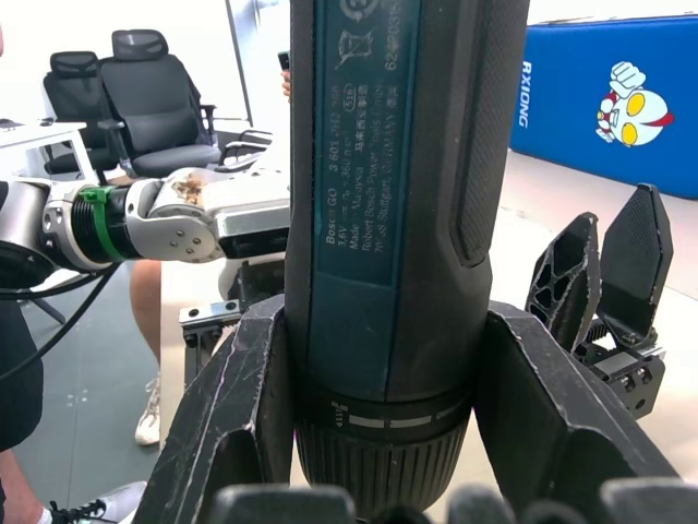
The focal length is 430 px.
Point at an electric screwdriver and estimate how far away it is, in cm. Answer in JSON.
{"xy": [404, 97], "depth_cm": 5.7}
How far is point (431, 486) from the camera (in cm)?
8.3
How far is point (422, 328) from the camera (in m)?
0.07
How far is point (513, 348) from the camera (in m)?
0.07
